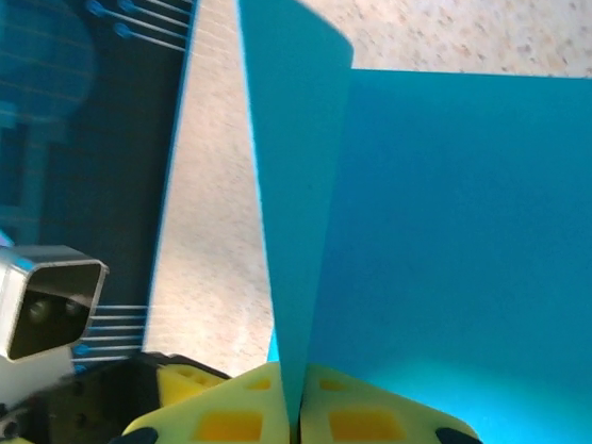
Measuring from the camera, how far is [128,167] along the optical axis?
2.070ft

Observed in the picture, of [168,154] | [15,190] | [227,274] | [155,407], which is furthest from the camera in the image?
[168,154]

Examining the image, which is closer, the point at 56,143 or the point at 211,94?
the point at 211,94

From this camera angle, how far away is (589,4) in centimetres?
17.4

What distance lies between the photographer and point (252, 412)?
68mm

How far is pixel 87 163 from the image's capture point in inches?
23.80

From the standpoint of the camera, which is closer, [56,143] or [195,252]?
[195,252]

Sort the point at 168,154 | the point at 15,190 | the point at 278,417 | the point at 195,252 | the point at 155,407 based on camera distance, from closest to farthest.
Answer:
the point at 278,417 → the point at 155,407 → the point at 195,252 → the point at 15,190 → the point at 168,154

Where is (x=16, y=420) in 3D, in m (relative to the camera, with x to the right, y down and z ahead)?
(-0.117, 0.083, 0.169)

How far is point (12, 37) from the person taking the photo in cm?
53.2

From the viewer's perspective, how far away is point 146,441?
0.189 feet

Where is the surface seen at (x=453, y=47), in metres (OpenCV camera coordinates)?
(0.085, -0.095, 0.228)

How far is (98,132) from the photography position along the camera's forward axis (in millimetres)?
603

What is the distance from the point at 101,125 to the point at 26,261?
496 mm

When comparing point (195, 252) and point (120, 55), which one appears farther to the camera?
point (120, 55)

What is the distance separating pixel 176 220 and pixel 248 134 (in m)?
0.230

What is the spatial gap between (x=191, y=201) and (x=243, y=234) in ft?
0.546

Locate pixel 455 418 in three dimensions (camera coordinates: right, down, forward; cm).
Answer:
(2.5, 3.1, 6.4)

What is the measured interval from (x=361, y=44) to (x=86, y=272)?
22.8cm

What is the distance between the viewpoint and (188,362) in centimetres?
23.1

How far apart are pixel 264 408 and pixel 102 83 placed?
2.085 ft

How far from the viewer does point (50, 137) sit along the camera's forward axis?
1.888 feet

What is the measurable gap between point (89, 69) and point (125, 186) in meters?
0.172
